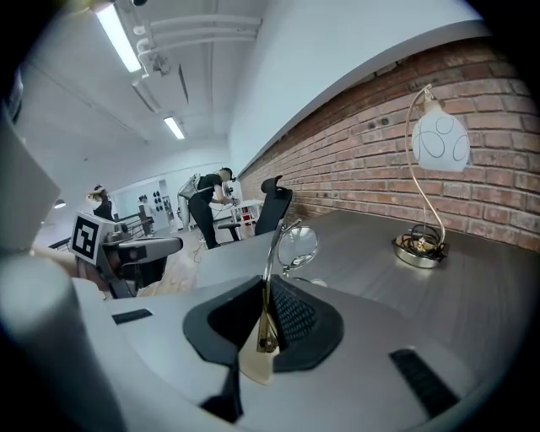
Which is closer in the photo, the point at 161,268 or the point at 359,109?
the point at 161,268

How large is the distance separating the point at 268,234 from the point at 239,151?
106.65 inches

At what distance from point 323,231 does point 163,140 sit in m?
5.63

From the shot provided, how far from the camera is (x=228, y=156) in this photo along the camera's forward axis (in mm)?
4362

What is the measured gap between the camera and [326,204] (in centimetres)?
91.0

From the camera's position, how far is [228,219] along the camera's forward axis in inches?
178.63

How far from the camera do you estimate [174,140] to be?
3541 millimetres

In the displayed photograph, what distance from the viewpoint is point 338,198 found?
78.6cm

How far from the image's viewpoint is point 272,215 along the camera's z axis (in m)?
1.17

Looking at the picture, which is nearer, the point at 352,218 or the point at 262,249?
the point at 262,249

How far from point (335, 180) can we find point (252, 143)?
1.44 metres

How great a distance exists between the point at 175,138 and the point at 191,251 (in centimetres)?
401.9

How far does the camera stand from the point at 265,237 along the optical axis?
22.56 inches

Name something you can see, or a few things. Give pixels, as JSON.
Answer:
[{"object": "round lens", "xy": [298, 245]}]

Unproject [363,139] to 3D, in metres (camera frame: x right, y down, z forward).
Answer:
(0.486, -0.385, 0.517)

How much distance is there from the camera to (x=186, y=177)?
395.8 centimetres

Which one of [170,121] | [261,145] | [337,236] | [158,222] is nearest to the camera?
[337,236]

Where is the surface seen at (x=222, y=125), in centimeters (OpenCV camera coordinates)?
(-149.3, -281.2, 343.7)
